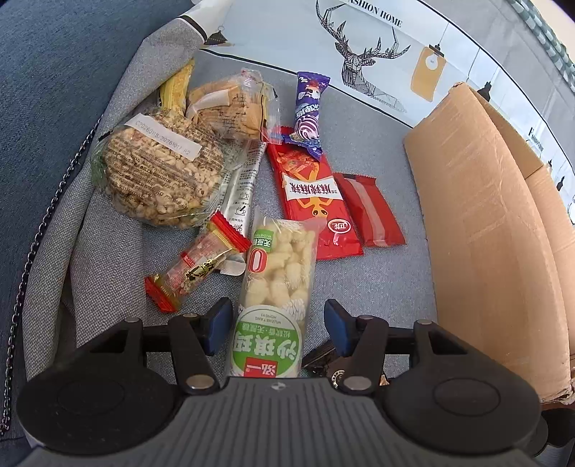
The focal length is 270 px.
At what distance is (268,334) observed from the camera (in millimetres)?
137

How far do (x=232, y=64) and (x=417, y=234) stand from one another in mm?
300

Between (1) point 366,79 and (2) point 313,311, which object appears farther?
(1) point 366,79

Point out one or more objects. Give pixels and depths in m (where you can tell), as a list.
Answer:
- grey cloth [377, 280]: 0.213 m
- purple candy [308, 107]: 0.238 m
- plain brown cardboard box [496, 230]: 0.173 m
- clear puffed rice bar [276, 287]

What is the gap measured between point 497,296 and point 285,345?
176mm

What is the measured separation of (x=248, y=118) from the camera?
190 millimetres

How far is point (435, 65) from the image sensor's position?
0.379m

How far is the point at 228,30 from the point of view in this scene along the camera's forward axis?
323 millimetres

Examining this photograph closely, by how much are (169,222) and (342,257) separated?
0.431ft

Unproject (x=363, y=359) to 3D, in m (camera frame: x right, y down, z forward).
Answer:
(0.024, 0.035, 0.070)

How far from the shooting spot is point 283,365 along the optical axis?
0.435ft

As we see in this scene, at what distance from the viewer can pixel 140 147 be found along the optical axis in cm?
14.1

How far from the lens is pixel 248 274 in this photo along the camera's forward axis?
0.151m

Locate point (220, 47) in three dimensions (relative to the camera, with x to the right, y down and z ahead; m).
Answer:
(-0.082, -0.262, 0.289)

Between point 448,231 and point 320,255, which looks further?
point 448,231

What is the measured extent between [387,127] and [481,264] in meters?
0.233

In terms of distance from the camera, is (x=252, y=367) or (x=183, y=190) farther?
(x=183, y=190)

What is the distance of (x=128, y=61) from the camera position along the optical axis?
0.499ft
